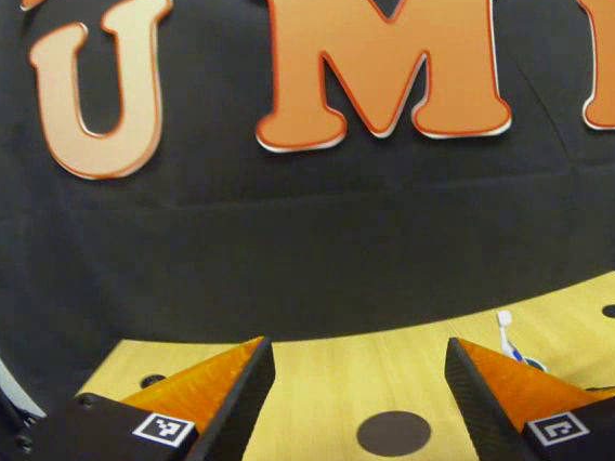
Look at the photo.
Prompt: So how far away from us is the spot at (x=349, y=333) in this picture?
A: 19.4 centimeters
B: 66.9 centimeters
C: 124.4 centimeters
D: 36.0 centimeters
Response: B

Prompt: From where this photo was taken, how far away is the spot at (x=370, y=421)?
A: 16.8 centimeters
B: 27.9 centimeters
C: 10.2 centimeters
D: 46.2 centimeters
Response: D

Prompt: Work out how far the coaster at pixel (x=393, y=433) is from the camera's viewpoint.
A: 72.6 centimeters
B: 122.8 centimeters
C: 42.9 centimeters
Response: C

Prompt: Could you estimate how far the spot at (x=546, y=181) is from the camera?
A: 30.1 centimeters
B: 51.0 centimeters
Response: B

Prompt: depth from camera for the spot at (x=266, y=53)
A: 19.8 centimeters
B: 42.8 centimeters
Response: B

